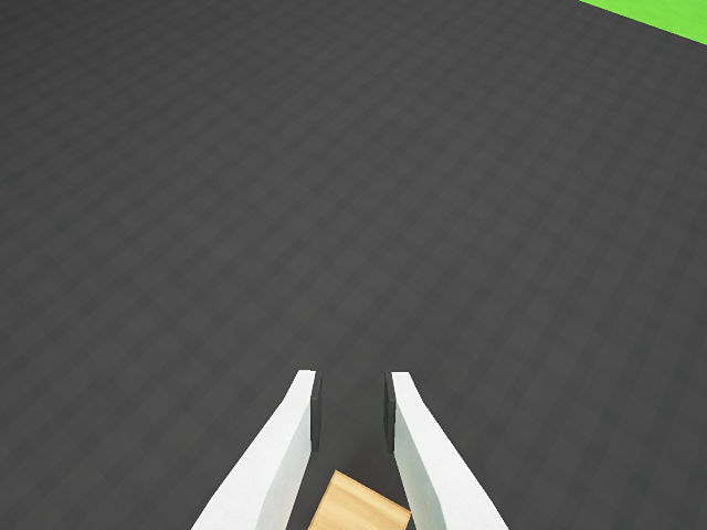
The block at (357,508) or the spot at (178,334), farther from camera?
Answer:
the spot at (178,334)
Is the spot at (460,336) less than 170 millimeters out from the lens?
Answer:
no
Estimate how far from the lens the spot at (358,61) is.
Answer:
approximately 539 millimeters
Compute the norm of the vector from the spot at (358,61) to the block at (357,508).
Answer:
approximately 504 millimeters
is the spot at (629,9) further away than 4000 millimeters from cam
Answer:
no
